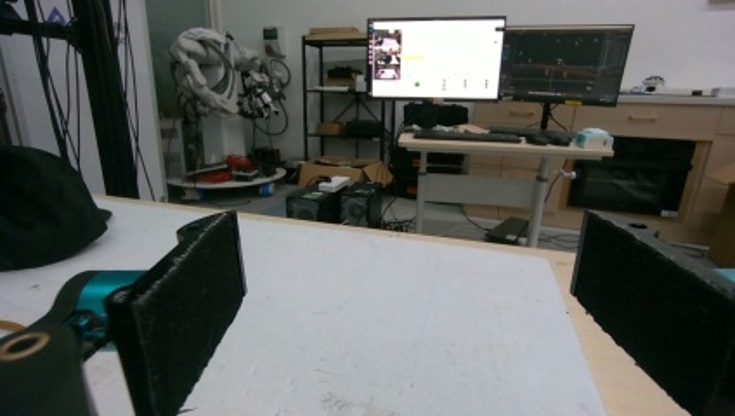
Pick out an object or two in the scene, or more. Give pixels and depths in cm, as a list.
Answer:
- cap (44, 208): 40.1 cm

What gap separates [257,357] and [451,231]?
7.141 feet

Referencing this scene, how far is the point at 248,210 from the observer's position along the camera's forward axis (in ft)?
8.774

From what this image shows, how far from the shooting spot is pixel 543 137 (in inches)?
61.01

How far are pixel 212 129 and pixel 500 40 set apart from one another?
2.354 meters

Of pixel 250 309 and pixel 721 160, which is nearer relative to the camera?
pixel 250 309

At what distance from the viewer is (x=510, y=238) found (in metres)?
2.155

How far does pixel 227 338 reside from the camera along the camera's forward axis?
29.4cm

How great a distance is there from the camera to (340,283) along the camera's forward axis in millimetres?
387

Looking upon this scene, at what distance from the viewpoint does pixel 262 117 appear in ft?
10.081

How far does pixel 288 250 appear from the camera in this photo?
0.463 meters

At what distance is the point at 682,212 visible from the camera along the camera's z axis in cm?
222.2

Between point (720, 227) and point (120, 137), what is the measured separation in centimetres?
285.7

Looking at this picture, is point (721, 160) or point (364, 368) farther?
point (721, 160)

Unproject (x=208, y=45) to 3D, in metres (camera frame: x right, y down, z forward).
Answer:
(-1.183, -1.207, 2.801)

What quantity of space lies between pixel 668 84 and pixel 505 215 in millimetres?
1371

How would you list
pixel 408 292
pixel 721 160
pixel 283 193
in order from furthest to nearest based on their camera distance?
pixel 283 193 > pixel 721 160 > pixel 408 292

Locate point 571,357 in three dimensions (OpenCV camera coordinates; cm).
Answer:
(15.4, 11.4, 28.2)
